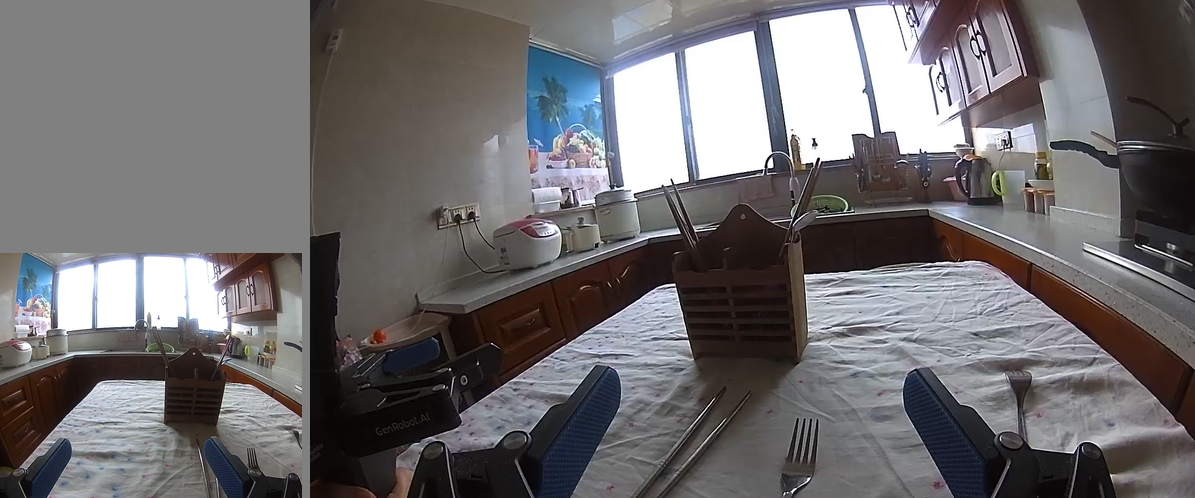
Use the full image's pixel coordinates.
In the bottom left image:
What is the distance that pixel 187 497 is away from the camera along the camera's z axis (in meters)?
0.178

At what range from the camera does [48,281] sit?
1.812m

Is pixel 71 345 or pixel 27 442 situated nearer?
pixel 27 442

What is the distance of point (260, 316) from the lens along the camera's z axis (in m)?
1.223

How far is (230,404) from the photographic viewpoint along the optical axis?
51.8 centimetres

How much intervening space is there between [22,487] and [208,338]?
2032mm

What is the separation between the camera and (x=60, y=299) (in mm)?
2113

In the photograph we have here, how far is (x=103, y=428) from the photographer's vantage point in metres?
0.354

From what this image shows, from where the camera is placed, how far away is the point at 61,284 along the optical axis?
6.747 ft

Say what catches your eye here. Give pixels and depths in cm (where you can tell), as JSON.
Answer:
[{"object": "wrinkled floral cloth", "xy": [118, 429], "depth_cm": 35.4}, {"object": "wooden utensil holder", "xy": [194, 395], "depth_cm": 37.2}, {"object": "sink", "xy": [144, 349]}, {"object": "fork", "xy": [252, 457], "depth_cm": 24.2}]

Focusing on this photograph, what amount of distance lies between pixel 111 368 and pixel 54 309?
1.556 metres

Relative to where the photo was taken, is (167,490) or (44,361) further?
(44,361)

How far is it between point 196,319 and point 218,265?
2.588ft

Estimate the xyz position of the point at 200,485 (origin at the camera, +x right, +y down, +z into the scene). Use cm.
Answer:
(8.0, 16.5, 20.0)

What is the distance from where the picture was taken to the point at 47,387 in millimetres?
1101

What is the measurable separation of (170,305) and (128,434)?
217.6 cm

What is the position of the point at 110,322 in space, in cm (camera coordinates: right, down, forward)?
(-57.7, -77.8, 224.0)

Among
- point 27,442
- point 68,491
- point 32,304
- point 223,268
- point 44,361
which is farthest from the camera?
point 32,304
